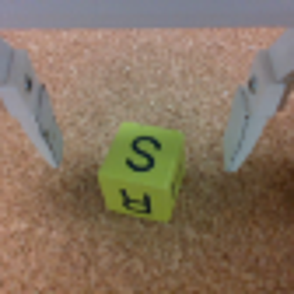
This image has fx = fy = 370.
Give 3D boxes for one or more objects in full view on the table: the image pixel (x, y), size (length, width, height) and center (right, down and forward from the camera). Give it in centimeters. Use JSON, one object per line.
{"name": "yellow-green letter cube", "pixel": [141, 173], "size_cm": [3.5, 3.4, 3.5], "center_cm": [0.0, 1.4, 18.8]}

